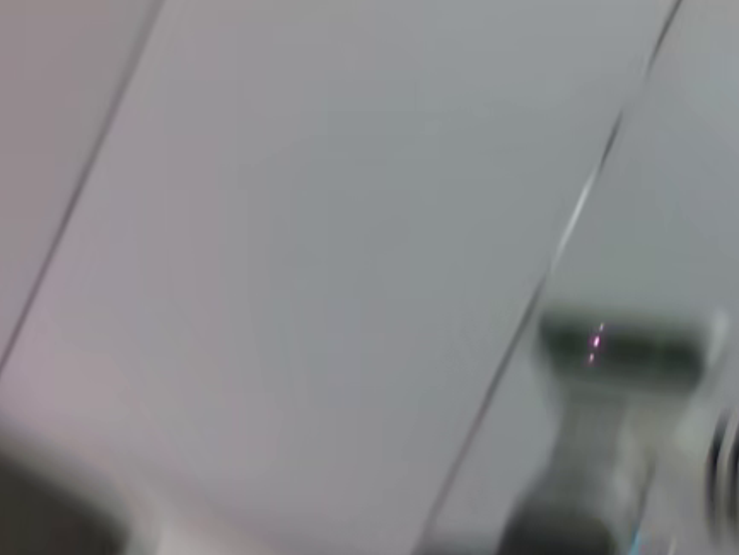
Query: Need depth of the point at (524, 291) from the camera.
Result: 84.4 centimeters
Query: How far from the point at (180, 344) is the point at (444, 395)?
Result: 22.5 centimeters
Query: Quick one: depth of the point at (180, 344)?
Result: 88.0 centimeters
